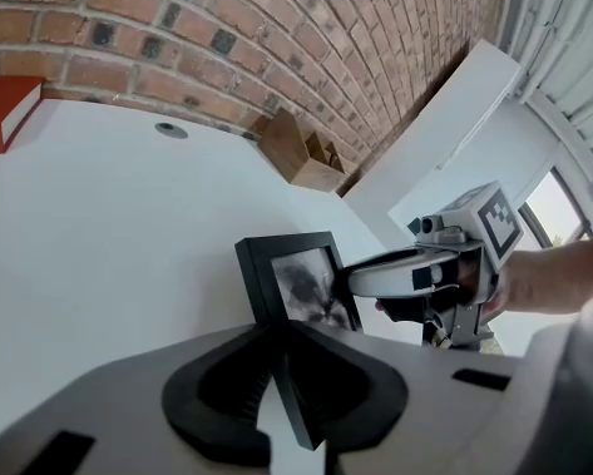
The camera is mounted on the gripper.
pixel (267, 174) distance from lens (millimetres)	364
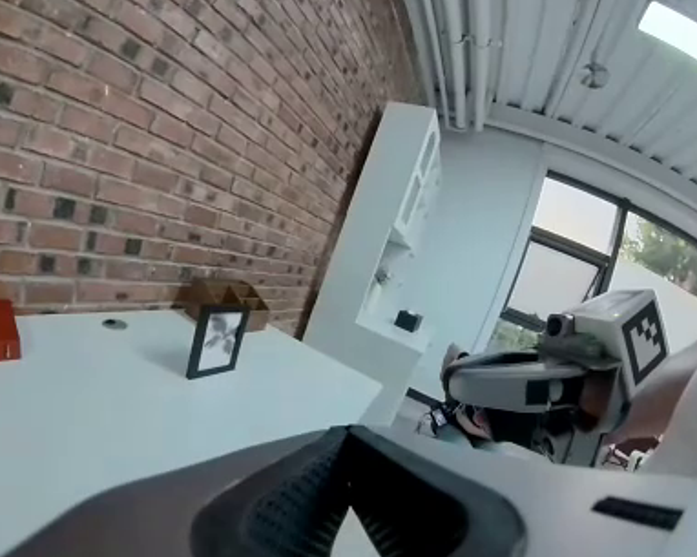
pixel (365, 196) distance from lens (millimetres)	1334
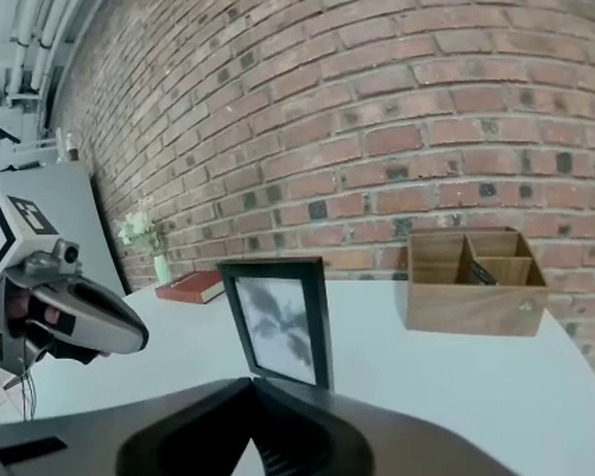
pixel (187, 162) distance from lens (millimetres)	611
